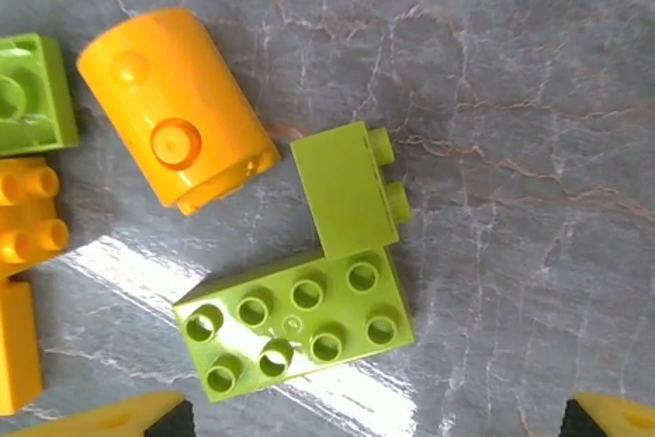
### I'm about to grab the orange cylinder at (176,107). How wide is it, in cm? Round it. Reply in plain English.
A gripper closing on the orange cylinder at (176,107) needs an opening of about 3 cm.

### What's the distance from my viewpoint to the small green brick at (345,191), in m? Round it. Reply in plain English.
The camera is separated from the small green brick at (345,191) by 0.14 m.

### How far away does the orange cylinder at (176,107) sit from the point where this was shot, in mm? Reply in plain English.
The orange cylinder at (176,107) sits 137 mm from the camera.

